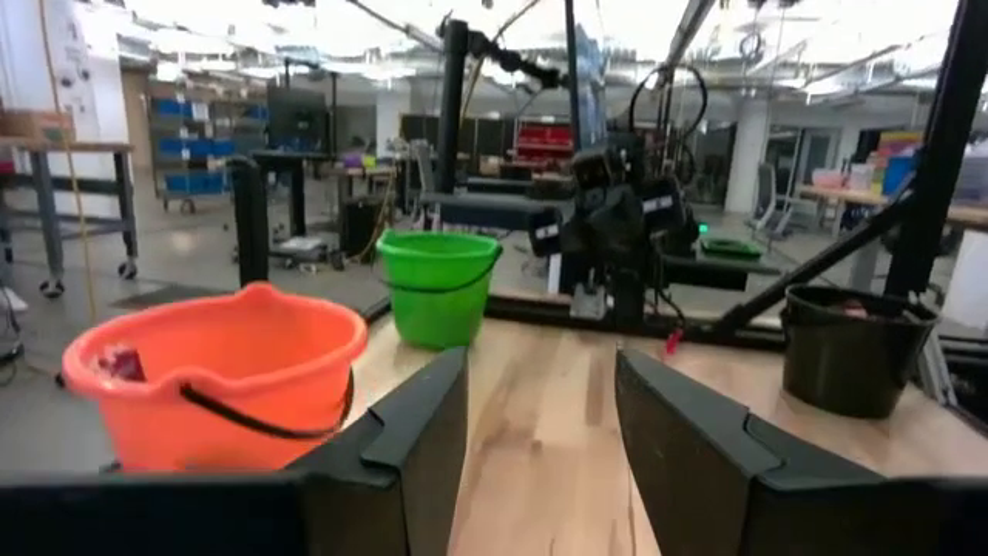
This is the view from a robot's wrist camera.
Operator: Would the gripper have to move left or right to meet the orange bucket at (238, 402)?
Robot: That's left.
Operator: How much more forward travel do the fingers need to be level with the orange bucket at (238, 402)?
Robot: The orange bucket at (238, 402): 12 centimeters.
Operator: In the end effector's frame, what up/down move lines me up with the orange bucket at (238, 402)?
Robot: Move the gripper 9 centimeters down.
